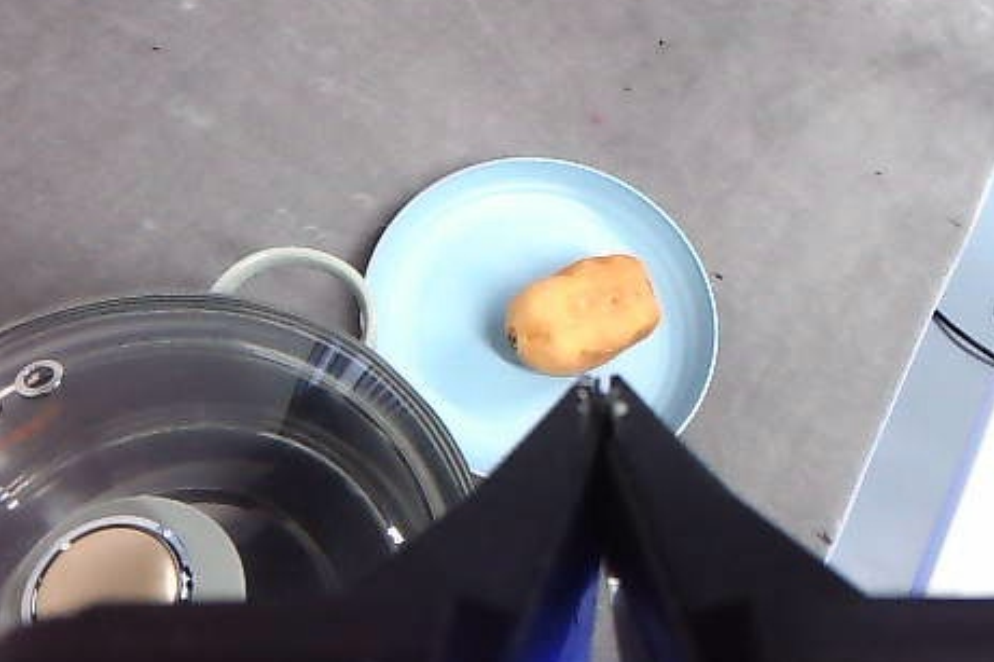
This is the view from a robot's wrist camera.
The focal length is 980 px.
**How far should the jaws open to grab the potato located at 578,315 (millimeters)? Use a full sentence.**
A grasp on the potato located at 578,315 requires a jaw opening of about 58 millimeters.

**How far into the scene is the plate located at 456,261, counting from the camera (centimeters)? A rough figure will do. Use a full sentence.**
The distance from the camera to the plate located at 456,261 is 57 centimeters.

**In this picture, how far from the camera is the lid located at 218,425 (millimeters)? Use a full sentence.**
The lid located at 218,425 sits 398 millimeters from the camera.

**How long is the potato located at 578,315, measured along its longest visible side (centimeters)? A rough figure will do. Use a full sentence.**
The longest measurement of the potato located at 578,315 is around 9 centimeters.

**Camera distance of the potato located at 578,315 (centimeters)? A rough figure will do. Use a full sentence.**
The z-distance from the camera to the potato located at 578,315 is 53 centimeters.

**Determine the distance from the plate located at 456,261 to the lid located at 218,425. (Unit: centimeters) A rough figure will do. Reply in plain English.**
Straight-line distance, the plate located at 456,261 to the lid located at 218,425: 20 centimeters.

